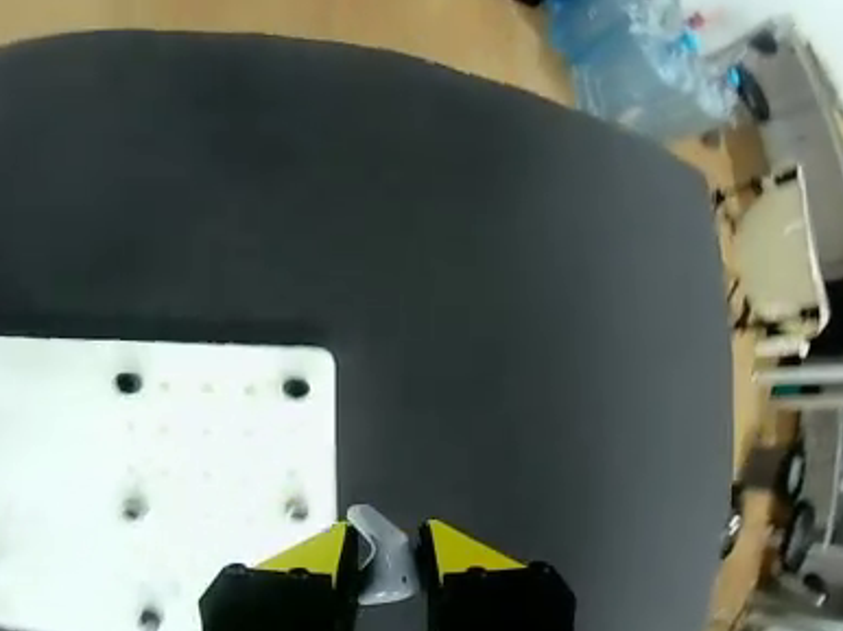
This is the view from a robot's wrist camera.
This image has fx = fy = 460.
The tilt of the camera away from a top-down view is 25°.
